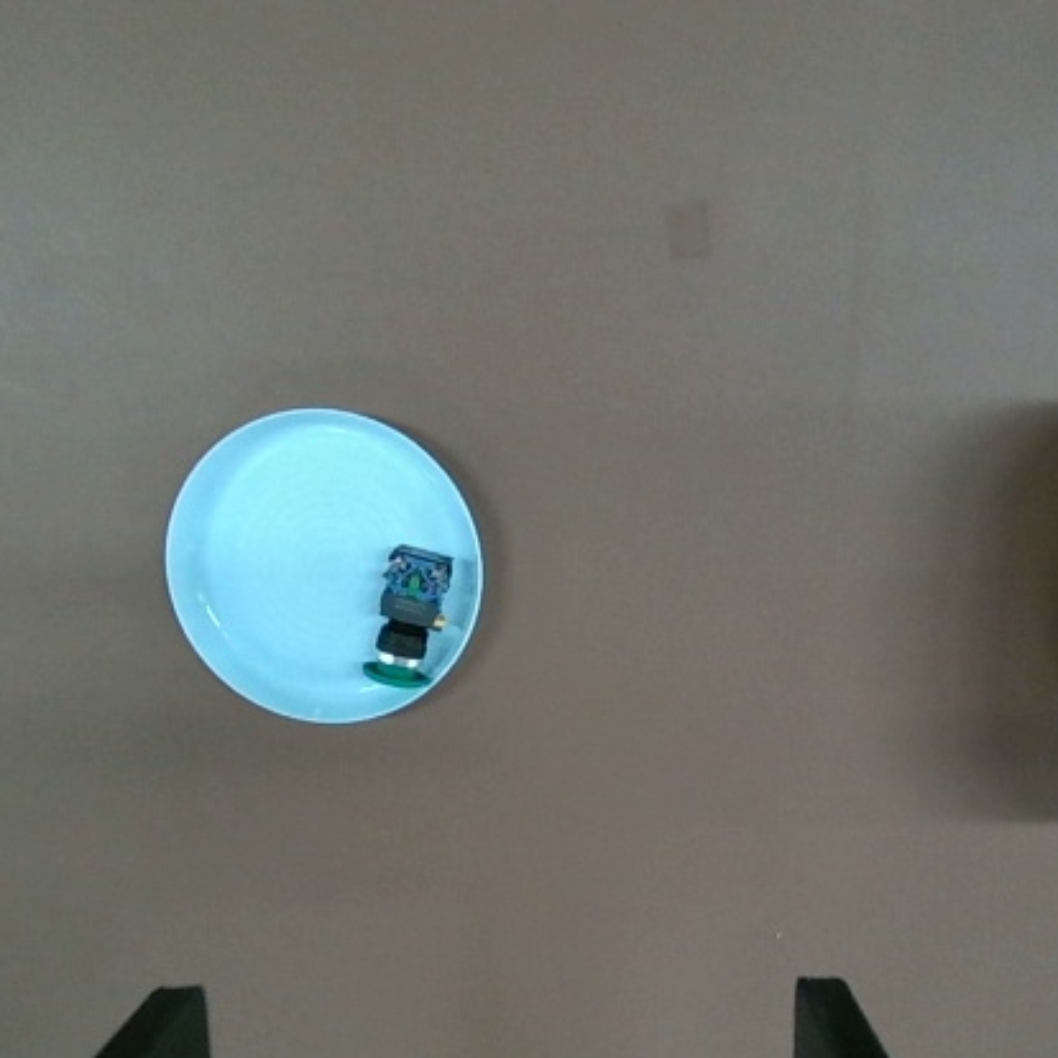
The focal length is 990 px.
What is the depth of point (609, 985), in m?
0.645
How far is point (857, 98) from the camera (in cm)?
52.4
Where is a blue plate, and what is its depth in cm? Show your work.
Position in the image: (292, 512)
Edges: (167, 566), (481, 566)
Span in pixels = 481 - 167 = 314 px
True span ~ 18.4 cm
Depth = focal length * true span / span in pixels = 990 * 18.4 / 314 = 58.0 cm
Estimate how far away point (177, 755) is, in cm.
61.9
